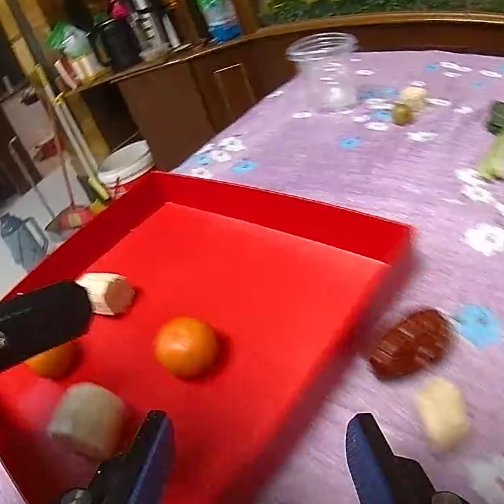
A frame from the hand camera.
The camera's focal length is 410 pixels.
is a 2 in opening between the fingers wide enough for the orange at (x=187, y=346)?
Answer: Yes.
relative to the red box at (x=291, y=279), is the orange at (x=187, y=346) left or right in the picture?
Answer: Left.
